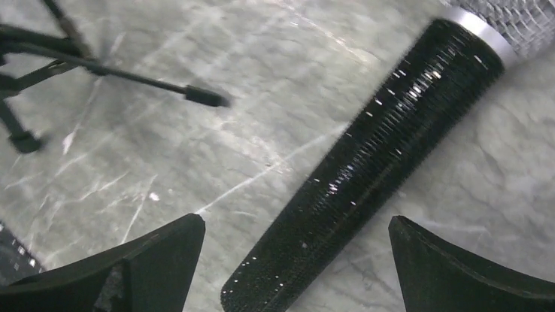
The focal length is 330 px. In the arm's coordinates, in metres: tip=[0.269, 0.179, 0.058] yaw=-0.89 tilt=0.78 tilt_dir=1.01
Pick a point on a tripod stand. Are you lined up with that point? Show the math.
Tripod stand: at (7, 39)
Where the gripper would land, going straight down: (305, 212)
Offset right in the picture ≈ -0.162 m
Offset up in the picture ≈ 0.090 m
Picture right, in the arm's axes = (cos(yaw), sin(yaw)) = (cos(-0.89), sin(-0.89)) = (0.629, -0.777)
Picture up, in the arm's axes = (-sin(yaw), cos(yaw)) = (0.777, 0.629)
Move = offset right × picture right + offset up × picture up = -0.162 × (0.629, -0.777) + 0.090 × (0.777, 0.629) = (-0.032, 0.182) m
Goal = tip + move = (0.269, 0.179) + (-0.032, 0.182) = (0.237, 0.361) m
Distance to move = √((-0.032)² + 0.182²) = 0.185 m
Lined up (within 0.02 m)? 0.185 ≥ 0.02, so no
